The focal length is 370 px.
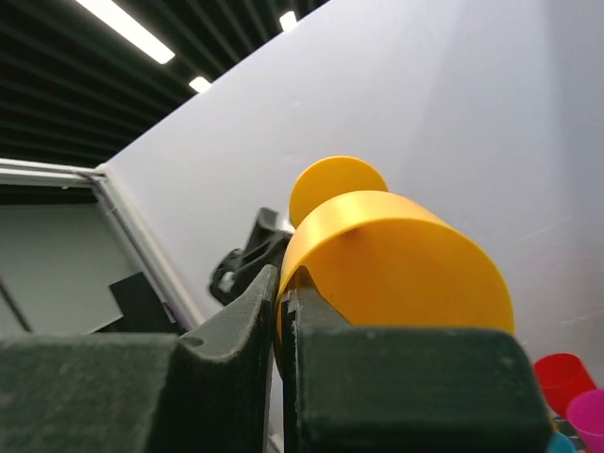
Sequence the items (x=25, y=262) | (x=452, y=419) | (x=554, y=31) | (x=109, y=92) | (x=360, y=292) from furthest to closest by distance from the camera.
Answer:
1. (x=25, y=262)
2. (x=109, y=92)
3. (x=554, y=31)
4. (x=360, y=292)
5. (x=452, y=419)

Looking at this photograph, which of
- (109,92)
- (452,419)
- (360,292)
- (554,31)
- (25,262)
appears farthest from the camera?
(25,262)

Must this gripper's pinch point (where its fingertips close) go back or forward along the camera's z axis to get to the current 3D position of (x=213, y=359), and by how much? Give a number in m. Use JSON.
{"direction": "back", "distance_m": 0.105}

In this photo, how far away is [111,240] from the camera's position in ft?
12.056

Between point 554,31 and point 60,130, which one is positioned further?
point 60,130

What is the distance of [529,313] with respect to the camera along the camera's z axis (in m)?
0.738

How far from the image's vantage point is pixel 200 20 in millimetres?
2495

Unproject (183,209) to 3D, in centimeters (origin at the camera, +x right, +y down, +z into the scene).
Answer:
(-26.2, -4.6, 81.4)

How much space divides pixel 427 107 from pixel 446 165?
0.122 meters

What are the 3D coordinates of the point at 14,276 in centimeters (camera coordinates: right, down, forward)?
(-215.9, 35.2, 275.0)

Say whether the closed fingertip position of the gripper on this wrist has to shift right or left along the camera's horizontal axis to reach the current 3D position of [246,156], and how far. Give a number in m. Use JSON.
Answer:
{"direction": "left", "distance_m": 0.110}

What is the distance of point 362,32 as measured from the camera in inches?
28.68

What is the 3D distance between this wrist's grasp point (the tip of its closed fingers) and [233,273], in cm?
30.8

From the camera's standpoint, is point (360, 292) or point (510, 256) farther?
point (510, 256)

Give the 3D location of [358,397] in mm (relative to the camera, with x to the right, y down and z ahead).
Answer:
(5, 14, 31)

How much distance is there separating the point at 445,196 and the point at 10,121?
8.254ft

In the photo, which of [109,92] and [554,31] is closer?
[554,31]

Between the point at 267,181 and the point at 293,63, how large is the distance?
0.245 metres

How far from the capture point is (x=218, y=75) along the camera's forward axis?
307.7cm

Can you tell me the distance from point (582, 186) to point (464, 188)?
0.717 ft

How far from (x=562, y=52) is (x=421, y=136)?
11.65 inches

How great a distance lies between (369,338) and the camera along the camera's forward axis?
0.111 ft

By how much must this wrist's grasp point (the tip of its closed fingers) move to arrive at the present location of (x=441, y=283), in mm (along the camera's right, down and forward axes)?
(65, 5, 4)

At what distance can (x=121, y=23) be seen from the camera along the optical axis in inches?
79.06

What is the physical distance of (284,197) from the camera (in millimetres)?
782

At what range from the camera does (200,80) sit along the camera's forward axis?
298.8 centimetres

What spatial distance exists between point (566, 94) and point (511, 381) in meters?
0.862
